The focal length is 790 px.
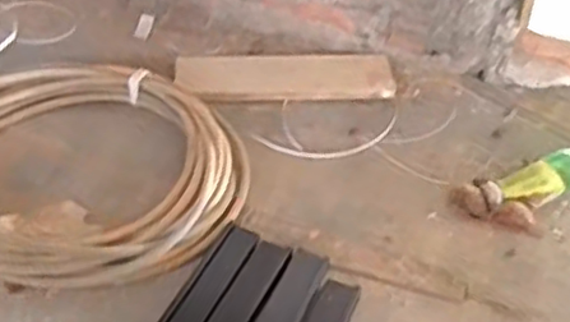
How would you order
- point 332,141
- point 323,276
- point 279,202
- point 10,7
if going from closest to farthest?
point 323,276
point 279,202
point 332,141
point 10,7

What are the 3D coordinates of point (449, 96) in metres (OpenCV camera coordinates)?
(0.272, -0.107, 1.312)

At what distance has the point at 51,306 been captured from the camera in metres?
0.95

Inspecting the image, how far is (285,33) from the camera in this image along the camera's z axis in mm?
1398

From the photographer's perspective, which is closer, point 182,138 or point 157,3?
point 182,138

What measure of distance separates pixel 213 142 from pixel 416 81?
405 millimetres

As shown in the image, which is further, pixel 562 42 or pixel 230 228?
pixel 562 42

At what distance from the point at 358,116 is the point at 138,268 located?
45.0cm

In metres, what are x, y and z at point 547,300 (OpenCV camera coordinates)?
(0.330, 0.175, 1.001)

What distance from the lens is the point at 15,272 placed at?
96.8cm

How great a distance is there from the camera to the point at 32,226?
1.02 metres

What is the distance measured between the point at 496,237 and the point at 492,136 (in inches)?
8.42

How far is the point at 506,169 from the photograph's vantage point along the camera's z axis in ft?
3.81

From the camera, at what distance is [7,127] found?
1178mm

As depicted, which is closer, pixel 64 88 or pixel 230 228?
pixel 230 228

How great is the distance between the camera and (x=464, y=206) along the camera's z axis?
1095 mm

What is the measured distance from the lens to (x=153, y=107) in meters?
1.21

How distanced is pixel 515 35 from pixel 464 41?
3.19 inches

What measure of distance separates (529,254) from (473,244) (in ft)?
0.25

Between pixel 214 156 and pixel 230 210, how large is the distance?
0.09 m

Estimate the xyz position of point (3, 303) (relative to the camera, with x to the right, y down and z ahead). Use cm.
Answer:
(-33.7, 17.0, 94.6)

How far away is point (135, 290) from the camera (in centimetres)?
96.7

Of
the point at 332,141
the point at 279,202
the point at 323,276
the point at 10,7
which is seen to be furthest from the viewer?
the point at 10,7
